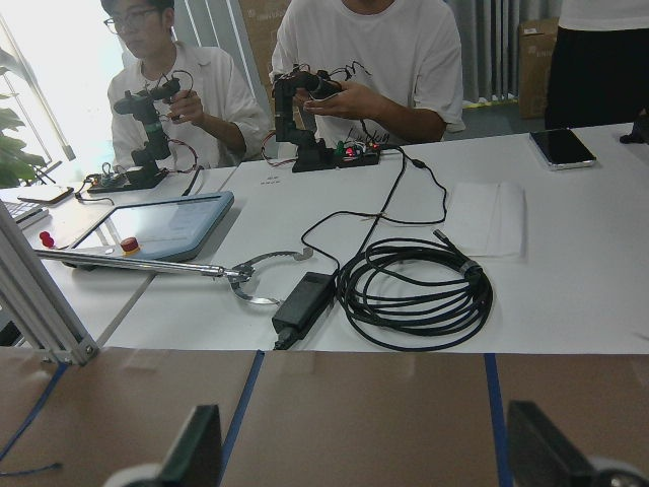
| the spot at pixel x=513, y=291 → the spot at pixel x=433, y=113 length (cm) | 81.8 |
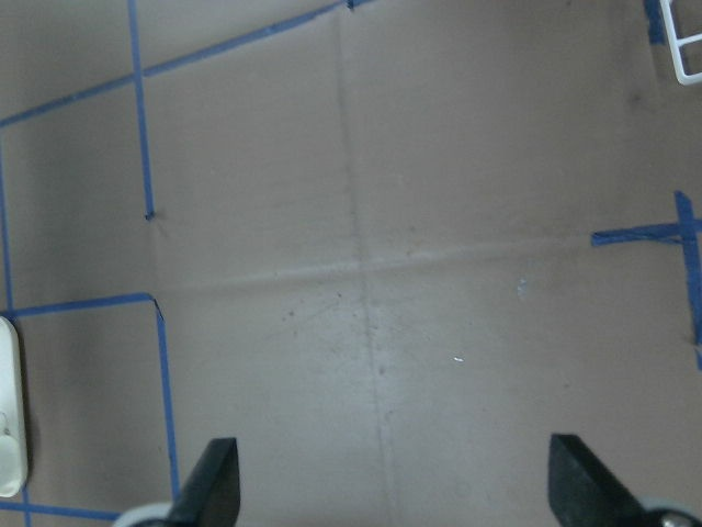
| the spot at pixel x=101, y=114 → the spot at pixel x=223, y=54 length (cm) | 17.2 |
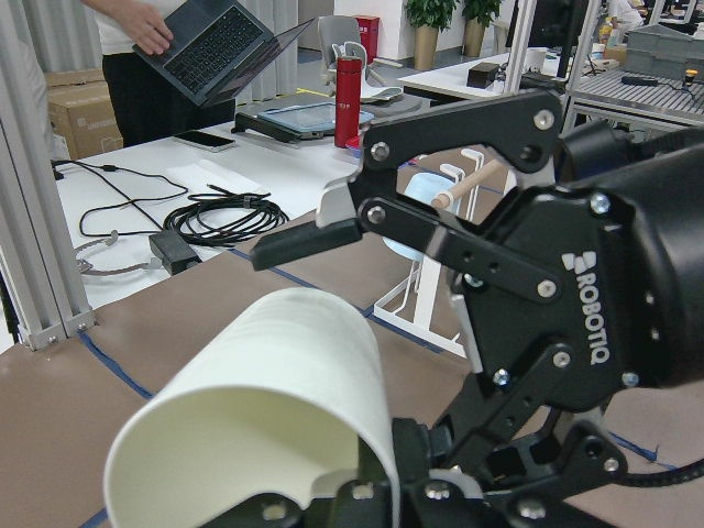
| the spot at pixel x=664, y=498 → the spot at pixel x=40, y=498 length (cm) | 50.0 |
